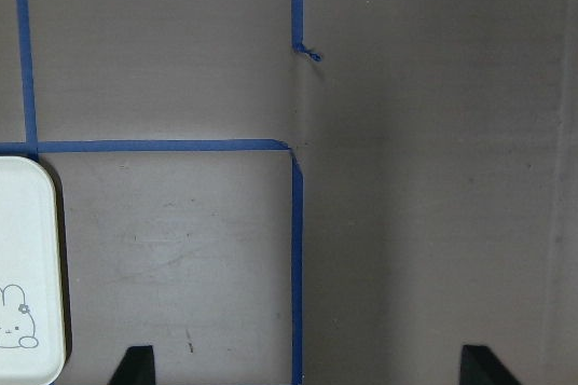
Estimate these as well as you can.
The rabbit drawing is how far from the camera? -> 47.7cm
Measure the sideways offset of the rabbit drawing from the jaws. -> Left: 26.9cm
